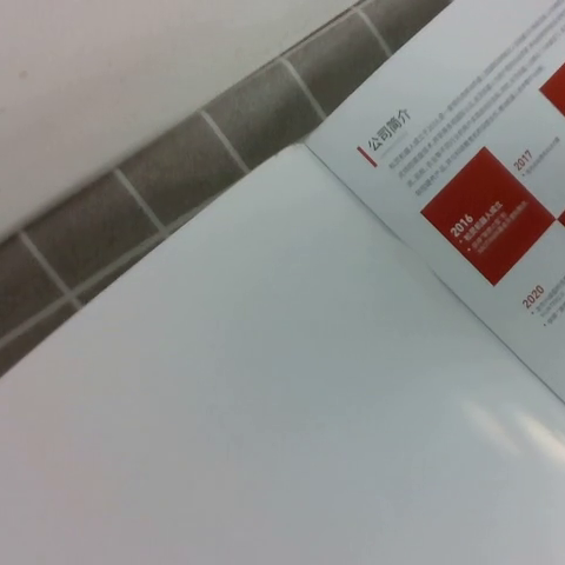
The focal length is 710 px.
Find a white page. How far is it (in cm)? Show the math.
Location: (250, 390)
Edges: (30, 354), (511, 354)
Size in the image = 511 − 30 = 481 px
True size ≈ 21.6 cm
Distance from the camera = focal length × true size ÷ size in the image = 710 × 21.6 ÷ 481 = 31.9 cm
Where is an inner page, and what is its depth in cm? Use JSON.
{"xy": [554, 200], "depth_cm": 38.3}
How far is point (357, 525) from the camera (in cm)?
30.4
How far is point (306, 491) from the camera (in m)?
0.301
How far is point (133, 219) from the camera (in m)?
0.356
